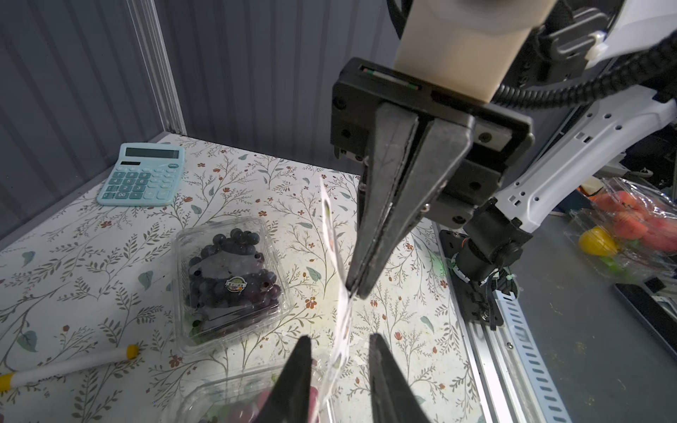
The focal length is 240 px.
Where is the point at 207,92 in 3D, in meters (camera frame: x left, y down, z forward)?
(0.346, -0.293, 0.630)

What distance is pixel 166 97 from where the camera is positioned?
2.072ft

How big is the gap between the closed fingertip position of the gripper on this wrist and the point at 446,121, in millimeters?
103

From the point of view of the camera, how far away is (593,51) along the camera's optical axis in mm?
185

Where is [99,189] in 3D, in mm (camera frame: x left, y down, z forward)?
(463, -39, 459)

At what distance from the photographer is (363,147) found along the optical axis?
0.495 ft

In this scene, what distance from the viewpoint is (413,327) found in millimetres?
379

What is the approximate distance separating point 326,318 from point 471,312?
252 mm

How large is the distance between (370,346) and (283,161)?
23.41 inches

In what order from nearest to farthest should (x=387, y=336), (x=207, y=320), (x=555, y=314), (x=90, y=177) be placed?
(x=207, y=320)
(x=387, y=336)
(x=555, y=314)
(x=90, y=177)

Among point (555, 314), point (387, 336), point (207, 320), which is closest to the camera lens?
point (207, 320)

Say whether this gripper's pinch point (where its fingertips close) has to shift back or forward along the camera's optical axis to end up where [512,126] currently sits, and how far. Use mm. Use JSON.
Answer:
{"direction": "forward", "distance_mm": 21}

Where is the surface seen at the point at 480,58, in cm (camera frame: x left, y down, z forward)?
(-6.1, -6.2, 10.2)

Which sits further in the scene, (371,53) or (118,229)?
(371,53)

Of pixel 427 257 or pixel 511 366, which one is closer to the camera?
pixel 511 366

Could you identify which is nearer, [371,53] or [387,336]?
[387,336]

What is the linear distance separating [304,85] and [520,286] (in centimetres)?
63.8

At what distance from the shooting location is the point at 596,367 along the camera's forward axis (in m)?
0.385

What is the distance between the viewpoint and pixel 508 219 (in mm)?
374

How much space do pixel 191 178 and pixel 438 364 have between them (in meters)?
0.576

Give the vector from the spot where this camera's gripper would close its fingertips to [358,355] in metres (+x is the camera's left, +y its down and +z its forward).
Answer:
(-0.028, 0.141, 0.240)

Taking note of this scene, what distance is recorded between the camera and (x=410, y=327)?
37.8 cm

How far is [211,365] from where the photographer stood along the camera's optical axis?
0.970 ft

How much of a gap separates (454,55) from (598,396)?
0.532m

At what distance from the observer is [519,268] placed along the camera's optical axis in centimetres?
51.6

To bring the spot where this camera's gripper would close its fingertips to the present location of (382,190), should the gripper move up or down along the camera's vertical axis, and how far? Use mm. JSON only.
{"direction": "up", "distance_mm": 59}

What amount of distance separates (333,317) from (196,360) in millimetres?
184
